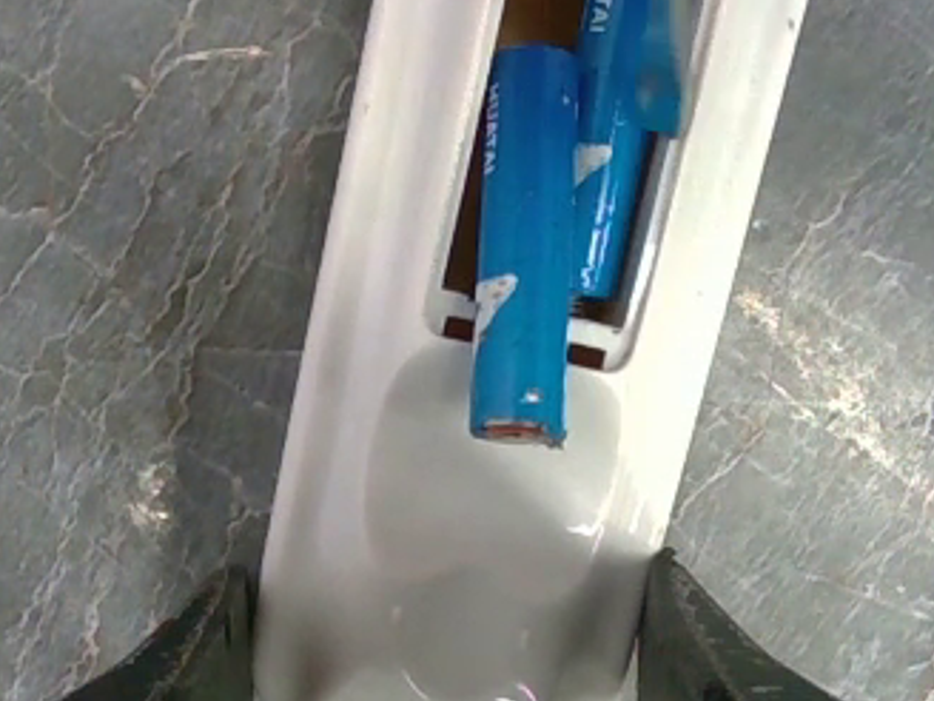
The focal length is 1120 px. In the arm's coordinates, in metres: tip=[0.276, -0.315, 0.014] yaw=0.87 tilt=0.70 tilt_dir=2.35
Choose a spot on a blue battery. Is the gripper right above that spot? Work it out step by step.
Blue battery: at (531, 95)
Going straight down, the gripper lands at: (452, 598)
Offset right in the picture ≈ 0.008 m
Offset up in the picture ≈ 0.062 m
Picture right, in the arm's axes = (cos(yaw), sin(yaw)) = (cos(0.87), sin(0.87)) = (0.645, 0.764)
Picture up, in the arm's axes = (-sin(yaw), cos(yaw)) = (-0.764, 0.645)
Move = offset right × picture right + offset up × picture up = 0.008 × (0.645, 0.764) + 0.062 × (-0.764, 0.645) = (-0.042, 0.046) m
Target = tip + move = (0.276, -0.315) + (-0.042, 0.046) = (0.234, -0.269) m
Distance to move = √((-0.042)² + 0.046²) = 0.062 m
Lined up (within 0.02 m)? 0.062 ≥ 0.02, so no
